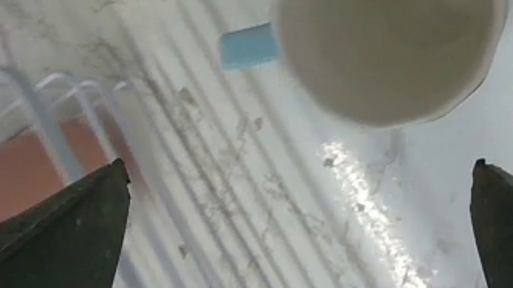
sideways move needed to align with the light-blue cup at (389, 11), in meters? 0.046 meters right
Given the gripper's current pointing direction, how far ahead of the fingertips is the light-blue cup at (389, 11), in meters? roughly 0.152 meters
